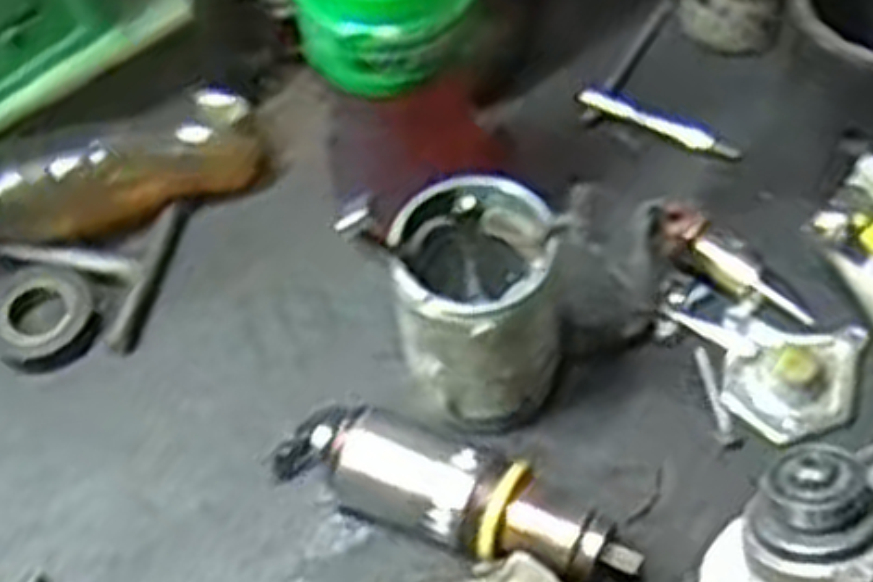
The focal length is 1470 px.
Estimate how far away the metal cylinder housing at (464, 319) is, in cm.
69.7
